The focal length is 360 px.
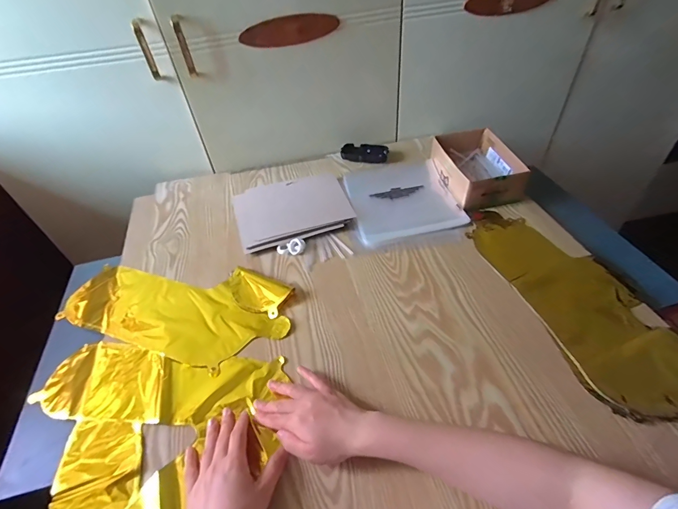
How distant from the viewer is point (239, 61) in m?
0.72

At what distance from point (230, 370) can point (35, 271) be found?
83.7cm

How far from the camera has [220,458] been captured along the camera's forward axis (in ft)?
1.30

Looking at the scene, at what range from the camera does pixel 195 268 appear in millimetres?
652

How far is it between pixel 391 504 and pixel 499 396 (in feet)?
0.62

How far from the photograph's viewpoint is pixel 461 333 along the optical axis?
1.734ft

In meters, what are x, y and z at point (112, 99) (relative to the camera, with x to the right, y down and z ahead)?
(-0.473, -0.323, 0.746)

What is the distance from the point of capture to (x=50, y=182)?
2.744 ft

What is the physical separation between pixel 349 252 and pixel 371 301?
11.8cm

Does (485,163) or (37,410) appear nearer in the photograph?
(37,410)

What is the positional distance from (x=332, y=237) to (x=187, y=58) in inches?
17.05

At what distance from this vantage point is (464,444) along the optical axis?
0.37 meters

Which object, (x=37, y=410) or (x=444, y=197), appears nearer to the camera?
(x=37, y=410)

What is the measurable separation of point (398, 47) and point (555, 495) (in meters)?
0.81

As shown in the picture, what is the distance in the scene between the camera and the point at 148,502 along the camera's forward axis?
399 mm

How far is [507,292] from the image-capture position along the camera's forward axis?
0.57 metres

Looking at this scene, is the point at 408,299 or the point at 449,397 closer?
the point at 449,397

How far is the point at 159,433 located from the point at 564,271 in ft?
2.15

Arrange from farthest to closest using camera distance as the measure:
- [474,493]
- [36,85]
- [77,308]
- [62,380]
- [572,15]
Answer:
[572,15]
[36,85]
[77,308]
[62,380]
[474,493]

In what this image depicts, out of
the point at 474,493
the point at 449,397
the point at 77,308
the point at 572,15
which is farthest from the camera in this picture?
the point at 572,15

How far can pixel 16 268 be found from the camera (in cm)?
94.5

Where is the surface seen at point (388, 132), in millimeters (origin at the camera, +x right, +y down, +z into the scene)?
(126, -311, 911)

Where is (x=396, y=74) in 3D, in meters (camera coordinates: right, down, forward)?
(0.131, -0.412, 0.819)
